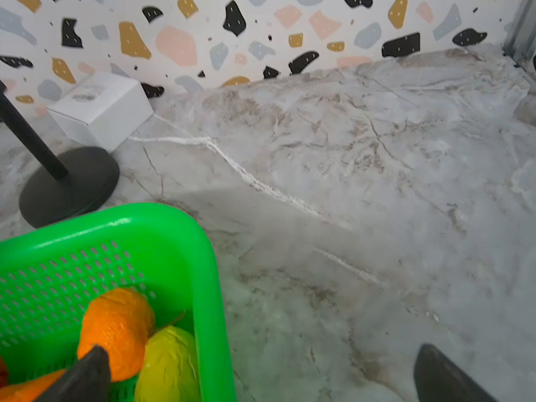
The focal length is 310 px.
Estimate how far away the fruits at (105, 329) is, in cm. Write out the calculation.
True span ≈ 4.6 cm
Opposite edges: (82, 322), (147, 343)
Apparent span = √((147 − 82)² + (343 − 322)²) = 68 px
Distance from the camera = focal length × true span ÷ apparent span = 310 × 4.6 ÷ 68 = 21.0 cm
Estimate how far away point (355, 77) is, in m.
0.45
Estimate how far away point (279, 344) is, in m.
0.24
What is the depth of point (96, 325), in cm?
21.1
